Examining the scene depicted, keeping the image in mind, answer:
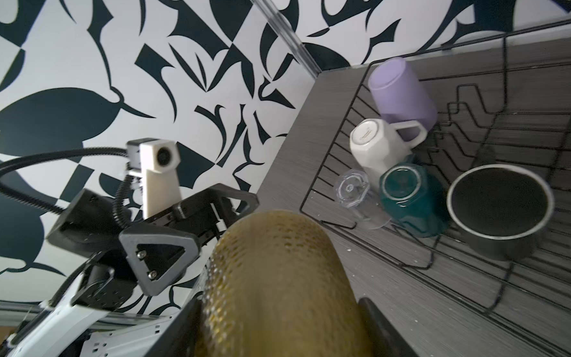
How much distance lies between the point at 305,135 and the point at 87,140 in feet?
1.86

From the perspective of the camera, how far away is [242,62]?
0.66 metres

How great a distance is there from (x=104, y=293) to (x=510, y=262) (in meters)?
0.52

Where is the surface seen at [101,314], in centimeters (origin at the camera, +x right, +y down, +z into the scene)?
(-26.5, 18.3, 30.0)

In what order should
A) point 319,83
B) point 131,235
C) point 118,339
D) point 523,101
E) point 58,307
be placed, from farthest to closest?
point 319,83 > point 118,339 > point 523,101 > point 58,307 > point 131,235

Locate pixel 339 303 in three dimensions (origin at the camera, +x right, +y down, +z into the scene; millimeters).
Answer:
(19, 42, 76)

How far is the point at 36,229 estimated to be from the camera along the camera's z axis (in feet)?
1.64

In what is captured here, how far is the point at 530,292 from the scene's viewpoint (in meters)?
0.26

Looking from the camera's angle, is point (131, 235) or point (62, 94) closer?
point (131, 235)

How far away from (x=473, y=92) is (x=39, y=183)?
3.033 ft

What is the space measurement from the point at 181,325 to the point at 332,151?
0.55m

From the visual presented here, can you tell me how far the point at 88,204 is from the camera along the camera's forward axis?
24.2cm

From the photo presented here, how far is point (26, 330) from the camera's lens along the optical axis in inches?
11.13

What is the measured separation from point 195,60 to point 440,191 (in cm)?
63.0

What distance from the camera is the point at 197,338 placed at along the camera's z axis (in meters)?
0.07

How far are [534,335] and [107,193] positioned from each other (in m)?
0.83

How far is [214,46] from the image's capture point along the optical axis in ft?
2.01

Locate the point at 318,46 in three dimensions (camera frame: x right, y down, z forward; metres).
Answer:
(0.106, -0.394, 0.707)

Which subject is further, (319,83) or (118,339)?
(319,83)

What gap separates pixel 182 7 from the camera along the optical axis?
1.811ft

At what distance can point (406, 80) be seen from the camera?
13.24 inches

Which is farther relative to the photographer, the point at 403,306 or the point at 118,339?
the point at 118,339

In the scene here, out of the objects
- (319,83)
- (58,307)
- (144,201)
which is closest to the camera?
(144,201)
